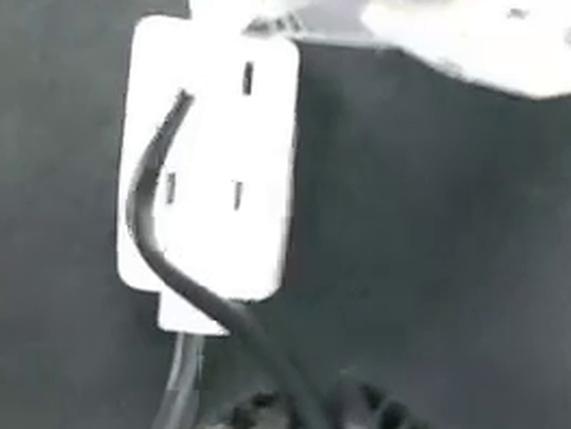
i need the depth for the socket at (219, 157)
189 millimetres
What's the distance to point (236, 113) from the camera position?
189 millimetres
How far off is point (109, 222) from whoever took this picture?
200 millimetres
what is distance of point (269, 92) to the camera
189 millimetres
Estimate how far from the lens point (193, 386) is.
200 millimetres
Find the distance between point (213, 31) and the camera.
188 millimetres
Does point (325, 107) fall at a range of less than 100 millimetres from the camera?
nope
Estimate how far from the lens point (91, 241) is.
200 millimetres
